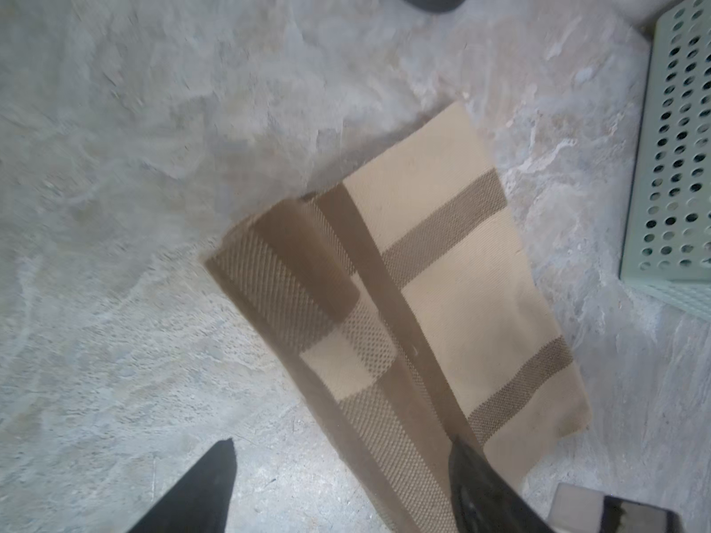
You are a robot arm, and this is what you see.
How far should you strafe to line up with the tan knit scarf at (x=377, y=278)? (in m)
0.022 metres to the right.
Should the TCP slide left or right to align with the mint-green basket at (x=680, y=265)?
Right.
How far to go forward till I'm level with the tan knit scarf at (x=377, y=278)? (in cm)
13.1 centimetres.
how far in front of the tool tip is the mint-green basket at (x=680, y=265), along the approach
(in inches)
7.9 inches.
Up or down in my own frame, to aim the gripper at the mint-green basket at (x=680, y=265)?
Down.
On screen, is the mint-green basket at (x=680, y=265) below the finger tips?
No.
